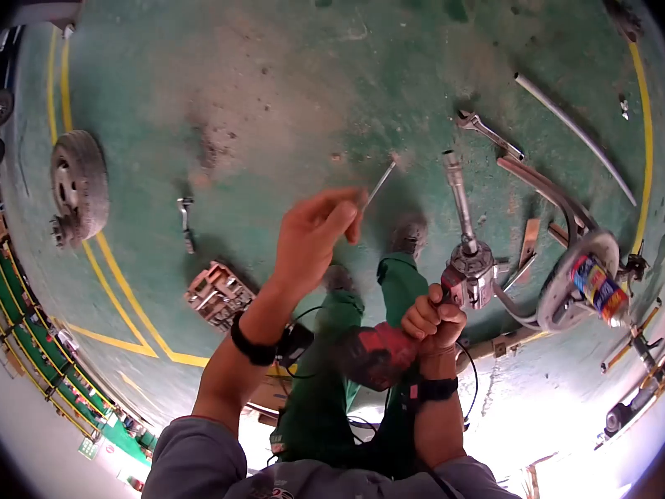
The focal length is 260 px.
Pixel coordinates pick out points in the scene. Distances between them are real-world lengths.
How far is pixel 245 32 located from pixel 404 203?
769 millimetres

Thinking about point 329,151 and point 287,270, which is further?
point 329,151

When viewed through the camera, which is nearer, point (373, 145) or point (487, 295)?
point (487, 295)

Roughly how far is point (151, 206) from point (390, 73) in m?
1.020

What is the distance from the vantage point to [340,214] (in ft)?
0.852

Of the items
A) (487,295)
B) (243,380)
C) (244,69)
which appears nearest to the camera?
(243,380)

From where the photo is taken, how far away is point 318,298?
101.1 centimetres

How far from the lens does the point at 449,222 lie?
0.787m

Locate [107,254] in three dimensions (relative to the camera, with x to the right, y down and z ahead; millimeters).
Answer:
(-1301, 46, 1050)

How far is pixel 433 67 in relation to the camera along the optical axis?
1.840ft

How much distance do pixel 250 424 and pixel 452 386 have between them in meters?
1.286

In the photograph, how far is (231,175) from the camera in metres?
0.798

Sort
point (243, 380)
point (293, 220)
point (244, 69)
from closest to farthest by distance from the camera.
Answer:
point (293, 220)
point (243, 380)
point (244, 69)

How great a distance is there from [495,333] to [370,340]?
1035 millimetres

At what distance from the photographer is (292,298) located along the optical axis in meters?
0.283

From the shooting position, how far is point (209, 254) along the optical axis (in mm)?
965

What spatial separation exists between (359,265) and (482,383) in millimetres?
1115

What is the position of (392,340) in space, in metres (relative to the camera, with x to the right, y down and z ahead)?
(0.084, 0.130, 0.340)

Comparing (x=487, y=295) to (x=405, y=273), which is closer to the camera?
(x=487, y=295)

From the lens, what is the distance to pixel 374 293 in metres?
0.964

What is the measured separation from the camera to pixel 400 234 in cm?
78.8

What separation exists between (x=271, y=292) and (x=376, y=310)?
0.797 m

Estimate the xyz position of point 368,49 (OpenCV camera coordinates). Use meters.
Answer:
(0.104, -0.570, 0.559)
